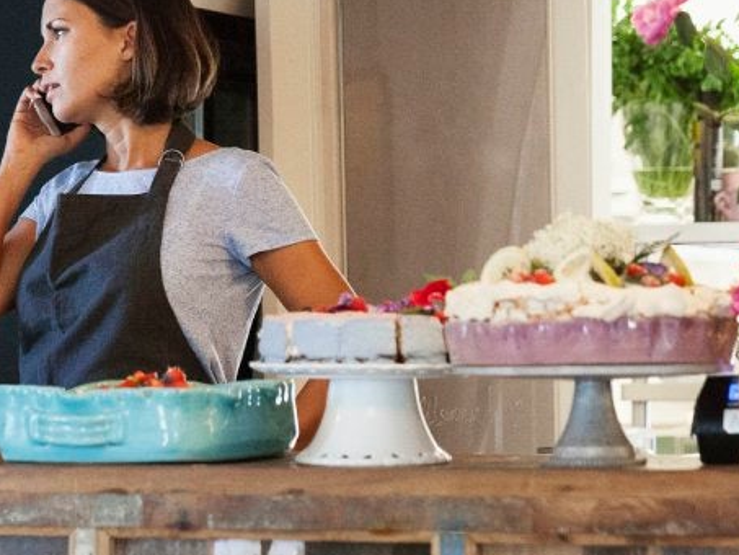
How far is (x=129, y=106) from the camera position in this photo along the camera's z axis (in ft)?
9.77

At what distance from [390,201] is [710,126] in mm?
1169

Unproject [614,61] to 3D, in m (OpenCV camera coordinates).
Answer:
(0.62, -0.55, 5.70)

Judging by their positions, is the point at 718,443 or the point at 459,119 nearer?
the point at 718,443

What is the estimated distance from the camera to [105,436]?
2.59 metres

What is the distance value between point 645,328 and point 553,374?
0.43 ft

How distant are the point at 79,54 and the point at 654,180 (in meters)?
2.91

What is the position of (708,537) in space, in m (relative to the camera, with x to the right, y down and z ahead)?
(0.37, 0.29, 2.49)

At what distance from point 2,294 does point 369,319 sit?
0.75 m

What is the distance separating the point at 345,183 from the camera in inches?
185

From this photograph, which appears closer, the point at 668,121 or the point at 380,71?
the point at 380,71

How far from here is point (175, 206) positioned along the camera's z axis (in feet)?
9.67

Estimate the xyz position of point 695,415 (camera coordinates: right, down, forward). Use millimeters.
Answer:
(389, 166, 2710)

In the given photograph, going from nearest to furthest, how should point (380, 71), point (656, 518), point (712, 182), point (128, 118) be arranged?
point (656, 518) < point (128, 118) < point (380, 71) < point (712, 182)

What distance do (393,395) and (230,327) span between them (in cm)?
46

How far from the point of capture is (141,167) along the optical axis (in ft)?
9.81

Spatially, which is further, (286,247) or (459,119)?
(459,119)

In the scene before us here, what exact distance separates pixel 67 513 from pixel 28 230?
60cm

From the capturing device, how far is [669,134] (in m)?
5.63

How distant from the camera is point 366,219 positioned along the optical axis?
15.6 ft

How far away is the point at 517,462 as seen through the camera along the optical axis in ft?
8.87

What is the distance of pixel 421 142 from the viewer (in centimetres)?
482

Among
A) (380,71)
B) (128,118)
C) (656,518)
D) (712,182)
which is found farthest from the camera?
(712,182)
